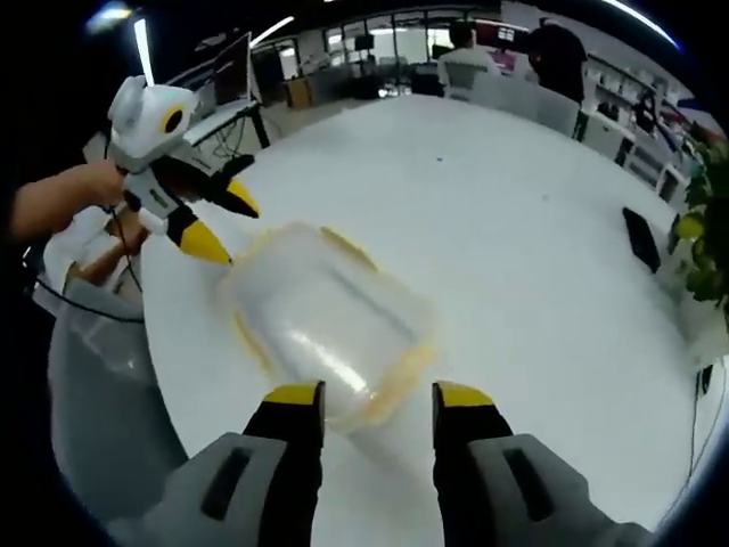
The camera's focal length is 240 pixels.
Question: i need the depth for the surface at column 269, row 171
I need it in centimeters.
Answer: 47.2 cm

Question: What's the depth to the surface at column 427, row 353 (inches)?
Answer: 8.0 in

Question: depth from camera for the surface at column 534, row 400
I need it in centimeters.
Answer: 15.9 cm

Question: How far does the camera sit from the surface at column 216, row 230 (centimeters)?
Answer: 36.3 cm

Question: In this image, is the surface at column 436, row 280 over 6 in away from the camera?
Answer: yes

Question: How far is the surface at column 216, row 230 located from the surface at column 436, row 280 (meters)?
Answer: 0.378 m

